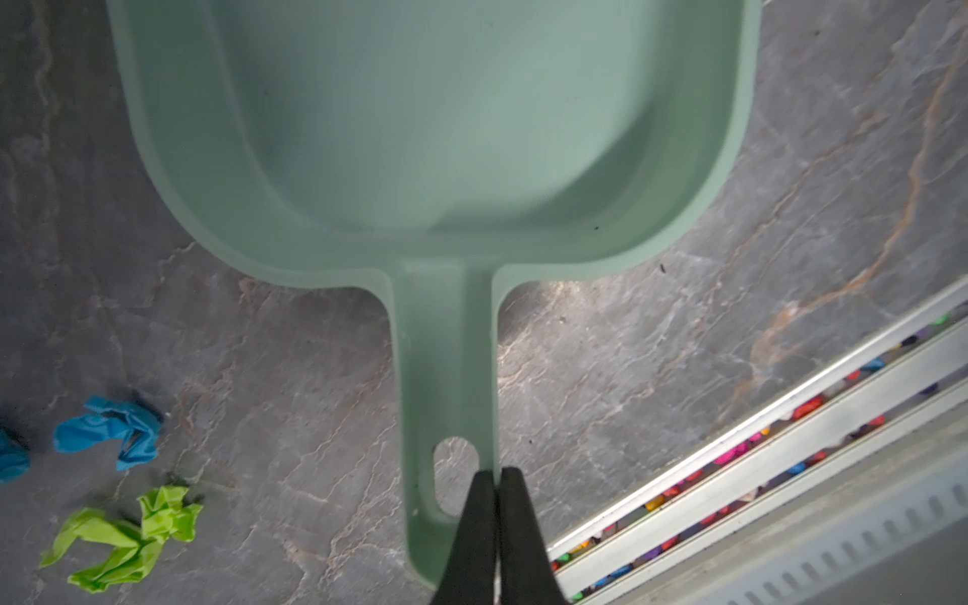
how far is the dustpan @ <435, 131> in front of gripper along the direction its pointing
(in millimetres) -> Roughly 54 mm
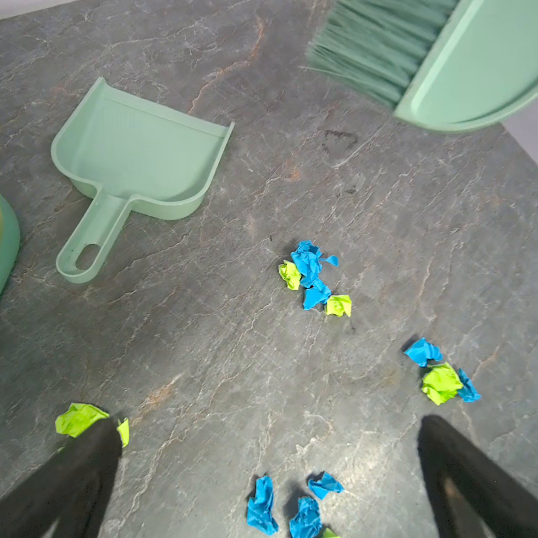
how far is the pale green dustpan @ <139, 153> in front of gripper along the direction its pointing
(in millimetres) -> Roughly 261 mm
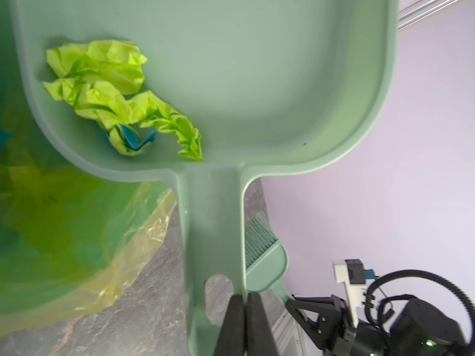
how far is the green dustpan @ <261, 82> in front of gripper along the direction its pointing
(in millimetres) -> Roughly 68 mm
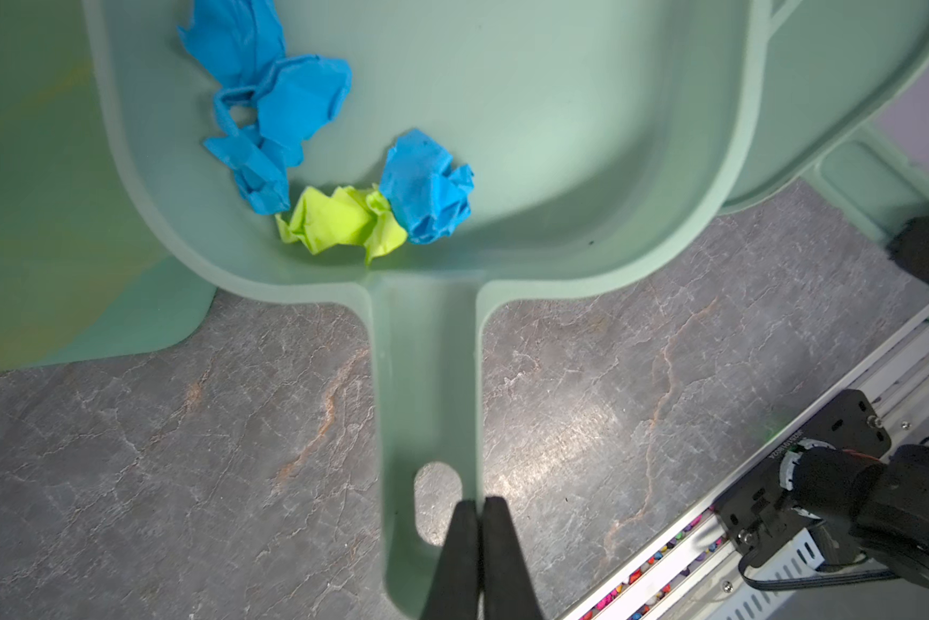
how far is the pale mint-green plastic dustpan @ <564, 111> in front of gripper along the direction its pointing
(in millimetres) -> Roughly 54 mm
